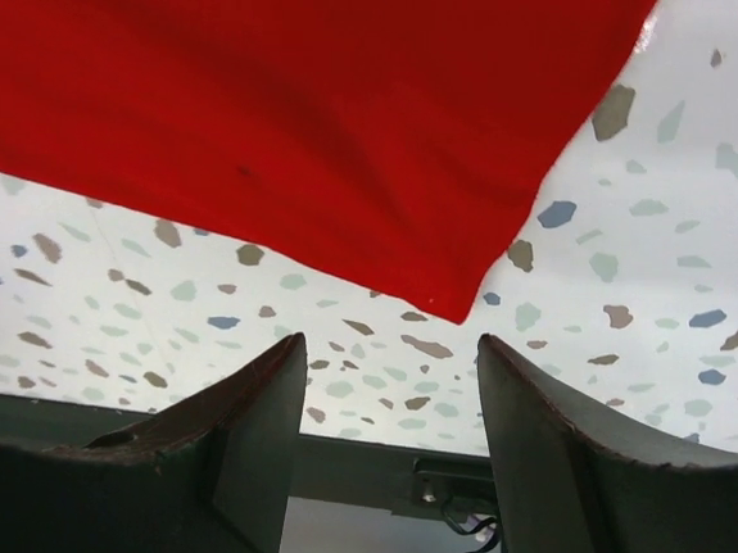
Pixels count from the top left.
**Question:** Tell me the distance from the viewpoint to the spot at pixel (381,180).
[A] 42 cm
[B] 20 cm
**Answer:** [B] 20 cm

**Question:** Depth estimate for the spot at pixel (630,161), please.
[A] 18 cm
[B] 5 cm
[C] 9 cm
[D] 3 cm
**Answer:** [A] 18 cm

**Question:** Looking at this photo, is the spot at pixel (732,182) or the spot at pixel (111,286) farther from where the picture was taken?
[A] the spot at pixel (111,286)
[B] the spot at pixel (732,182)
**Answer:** [A] the spot at pixel (111,286)

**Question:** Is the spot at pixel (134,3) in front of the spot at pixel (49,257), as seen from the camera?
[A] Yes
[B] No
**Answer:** [A] Yes

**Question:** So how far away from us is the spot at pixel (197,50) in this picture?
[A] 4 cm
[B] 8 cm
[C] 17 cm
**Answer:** [C] 17 cm

